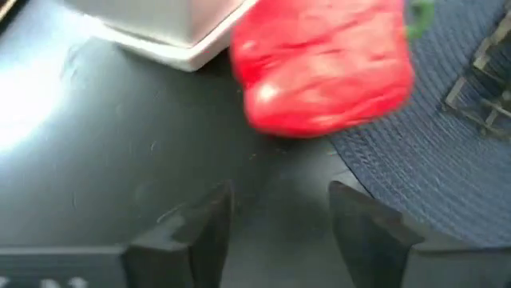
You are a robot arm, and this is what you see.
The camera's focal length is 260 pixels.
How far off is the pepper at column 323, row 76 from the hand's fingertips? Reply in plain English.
Straight-line range from the fingertips to the pepper at column 323, row 76: 49 mm.
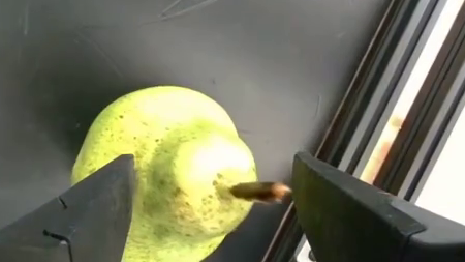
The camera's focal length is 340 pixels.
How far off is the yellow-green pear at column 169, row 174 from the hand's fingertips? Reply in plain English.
Straight-line range from the fingertips to the yellow-green pear at column 169, row 174: 19 mm.
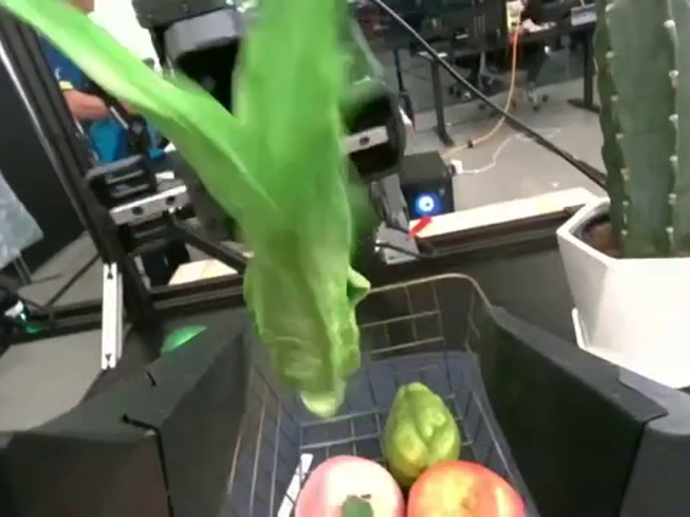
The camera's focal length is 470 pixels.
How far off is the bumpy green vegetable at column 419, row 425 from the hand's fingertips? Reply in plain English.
Straight-line range from the fingertips to the bumpy green vegetable at column 419, row 425: 276 mm.
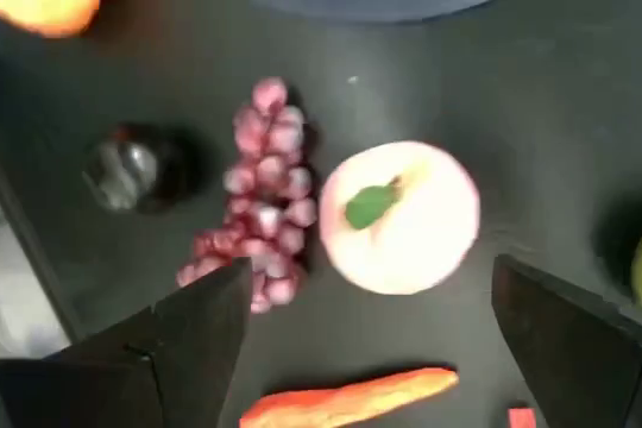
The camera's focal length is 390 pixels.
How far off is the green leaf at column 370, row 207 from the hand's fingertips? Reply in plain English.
Straight-line range from the fingertips to the green leaf at column 370, row 207: 51 mm.
